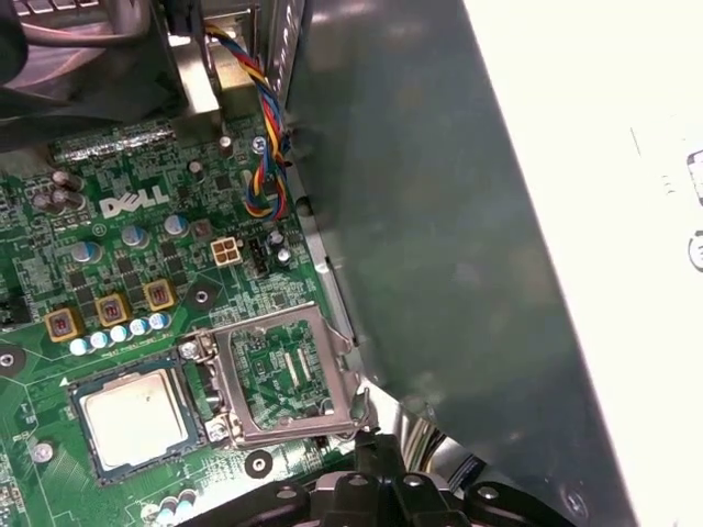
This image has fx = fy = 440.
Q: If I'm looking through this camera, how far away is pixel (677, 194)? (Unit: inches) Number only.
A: 2.5
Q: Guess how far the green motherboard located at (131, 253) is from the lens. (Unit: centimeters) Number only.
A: 17.9
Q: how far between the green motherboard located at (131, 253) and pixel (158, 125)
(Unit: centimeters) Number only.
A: 5.5
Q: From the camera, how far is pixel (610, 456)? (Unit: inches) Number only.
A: 2.4
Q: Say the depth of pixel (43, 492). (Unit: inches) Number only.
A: 6.5
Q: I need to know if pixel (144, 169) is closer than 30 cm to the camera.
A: Yep
